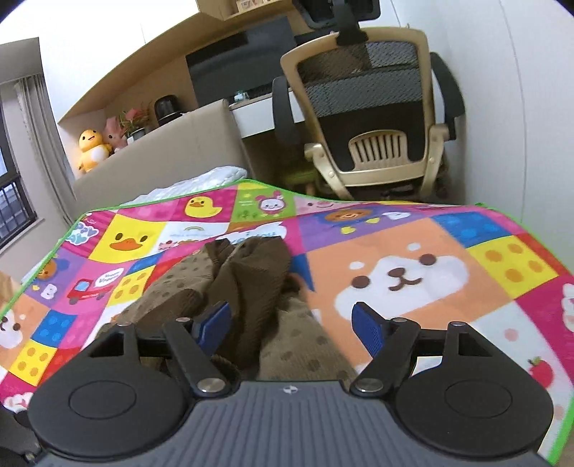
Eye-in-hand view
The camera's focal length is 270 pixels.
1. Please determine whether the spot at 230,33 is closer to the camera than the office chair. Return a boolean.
False
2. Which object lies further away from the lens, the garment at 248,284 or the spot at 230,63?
My answer is the spot at 230,63.
